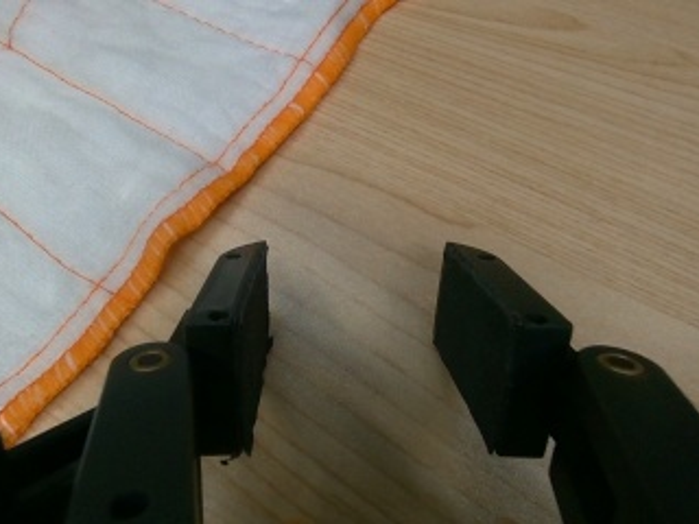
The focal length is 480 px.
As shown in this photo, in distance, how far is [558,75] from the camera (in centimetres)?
15.5

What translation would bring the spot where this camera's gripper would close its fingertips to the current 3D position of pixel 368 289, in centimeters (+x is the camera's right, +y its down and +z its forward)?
(0.6, -0.2, 0.4)

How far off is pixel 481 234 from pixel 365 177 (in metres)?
0.034

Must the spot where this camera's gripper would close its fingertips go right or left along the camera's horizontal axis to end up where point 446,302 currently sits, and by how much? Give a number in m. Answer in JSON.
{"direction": "right", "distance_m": 0.019}

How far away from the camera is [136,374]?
0.061 metres

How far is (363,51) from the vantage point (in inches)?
6.13

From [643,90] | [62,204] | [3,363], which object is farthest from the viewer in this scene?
[643,90]

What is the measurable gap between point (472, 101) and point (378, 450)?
10.5cm

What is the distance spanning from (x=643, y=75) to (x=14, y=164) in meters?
0.192

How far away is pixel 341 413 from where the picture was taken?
0.336ft

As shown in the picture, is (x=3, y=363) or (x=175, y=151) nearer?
(x=3, y=363)

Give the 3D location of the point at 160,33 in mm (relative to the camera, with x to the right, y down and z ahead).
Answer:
(-63, -76, 153)

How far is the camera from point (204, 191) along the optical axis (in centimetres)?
12.3

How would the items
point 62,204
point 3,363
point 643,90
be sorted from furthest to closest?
1. point 643,90
2. point 62,204
3. point 3,363

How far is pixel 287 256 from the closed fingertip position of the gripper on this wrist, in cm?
1.9

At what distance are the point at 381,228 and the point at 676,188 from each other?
0.082 metres

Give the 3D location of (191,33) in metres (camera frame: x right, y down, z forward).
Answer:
(-0.053, -0.077, 0.155)

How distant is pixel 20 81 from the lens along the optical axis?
141 millimetres

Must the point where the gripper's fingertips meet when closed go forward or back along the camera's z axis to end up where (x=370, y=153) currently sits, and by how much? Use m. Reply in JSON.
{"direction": "forward", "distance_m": 0.023}

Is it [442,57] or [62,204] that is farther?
[442,57]

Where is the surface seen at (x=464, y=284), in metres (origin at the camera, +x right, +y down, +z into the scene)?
(0.020, 0.004, 0.084)

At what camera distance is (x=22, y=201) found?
120mm

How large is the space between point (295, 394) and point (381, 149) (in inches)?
2.87

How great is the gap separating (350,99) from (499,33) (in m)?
0.059

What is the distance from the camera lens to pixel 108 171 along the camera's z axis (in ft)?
0.415

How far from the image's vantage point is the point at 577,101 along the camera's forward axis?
150 millimetres

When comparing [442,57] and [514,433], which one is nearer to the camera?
[514,433]
